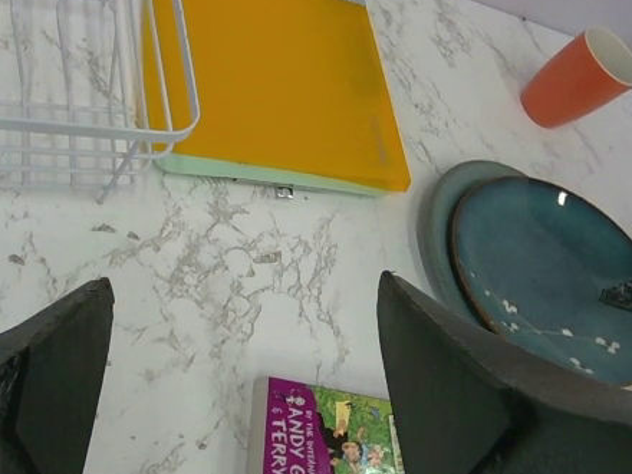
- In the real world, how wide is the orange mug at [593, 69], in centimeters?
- Approx. 7.5 centimeters
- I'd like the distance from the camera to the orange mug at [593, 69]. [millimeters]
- Approx. 592 millimeters
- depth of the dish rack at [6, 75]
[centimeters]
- Approx. 41.4 centimeters
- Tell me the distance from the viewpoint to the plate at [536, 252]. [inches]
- Approx. 21.3 inches
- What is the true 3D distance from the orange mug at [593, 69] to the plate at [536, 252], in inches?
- Approx. 8.6 inches
